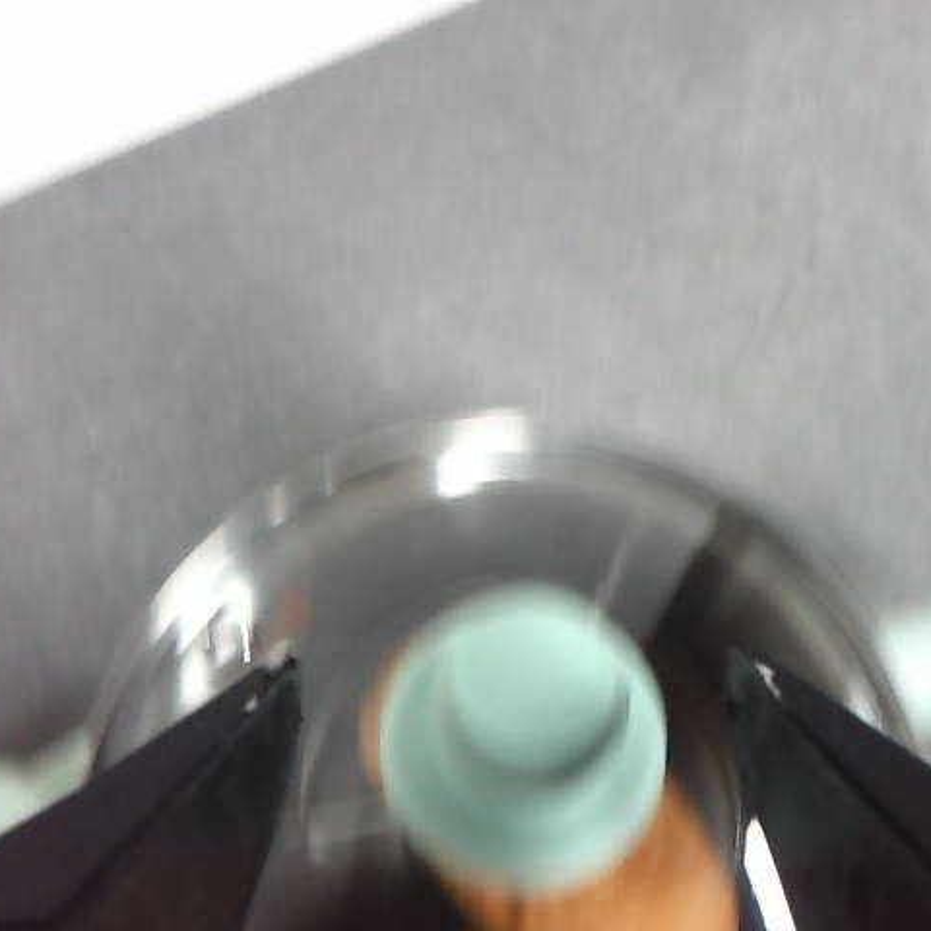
How far to the left or right of where the gripper is pointing is the orange-brown potato at column 629, row 879?
2.1 cm right.
In this image, how far are the gripper's fingertips from the knob at column 522, row 734?
Roughly 1.5 cm.
How far forward is the orange-brown potato at column 629, row 879, measured from the fingertips along where the gripper points?
Roughly 2.8 cm.
